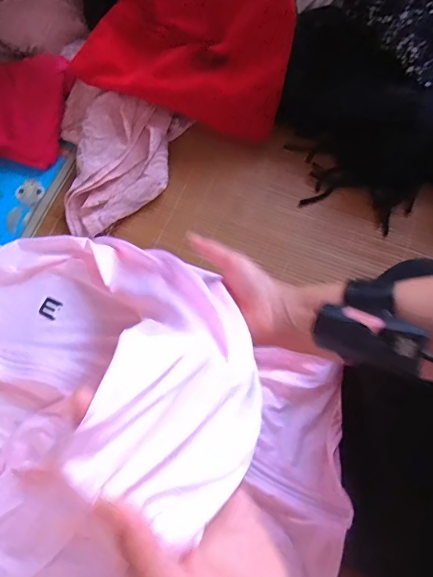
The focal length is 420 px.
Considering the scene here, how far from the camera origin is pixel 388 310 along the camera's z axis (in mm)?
322

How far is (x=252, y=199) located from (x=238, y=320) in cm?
27.6

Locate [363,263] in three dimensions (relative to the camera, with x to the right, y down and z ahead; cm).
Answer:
(18.6, -3.3, 55.2)

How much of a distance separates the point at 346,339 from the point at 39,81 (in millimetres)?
514

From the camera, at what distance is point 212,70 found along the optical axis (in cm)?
53.5

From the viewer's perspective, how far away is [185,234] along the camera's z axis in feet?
1.828

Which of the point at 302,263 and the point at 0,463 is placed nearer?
the point at 0,463

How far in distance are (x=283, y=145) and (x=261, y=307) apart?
0.314m

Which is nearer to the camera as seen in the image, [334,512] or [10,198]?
[334,512]

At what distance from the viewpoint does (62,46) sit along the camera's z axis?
0.577m

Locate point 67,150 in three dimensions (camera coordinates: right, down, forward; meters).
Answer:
(-0.214, -0.197, 0.585)

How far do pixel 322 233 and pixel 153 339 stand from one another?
0.388 m

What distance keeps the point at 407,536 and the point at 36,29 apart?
77.5cm

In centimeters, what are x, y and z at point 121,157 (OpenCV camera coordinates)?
(-12.6, -17.5, 54.8)

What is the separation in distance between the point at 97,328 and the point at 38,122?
11.70 inches

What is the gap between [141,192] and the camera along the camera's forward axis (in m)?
0.544

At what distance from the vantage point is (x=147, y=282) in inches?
17.54

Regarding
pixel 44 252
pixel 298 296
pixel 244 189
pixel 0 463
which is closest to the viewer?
pixel 298 296

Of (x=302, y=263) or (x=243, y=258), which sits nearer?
(x=243, y=258)

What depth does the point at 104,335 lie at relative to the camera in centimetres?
50.4

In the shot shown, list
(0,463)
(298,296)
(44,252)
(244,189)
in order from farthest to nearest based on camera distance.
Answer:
(244,189), (44,252), (0,463), (298,296)

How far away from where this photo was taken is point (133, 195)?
542mm

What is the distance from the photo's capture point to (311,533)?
18.03 inches
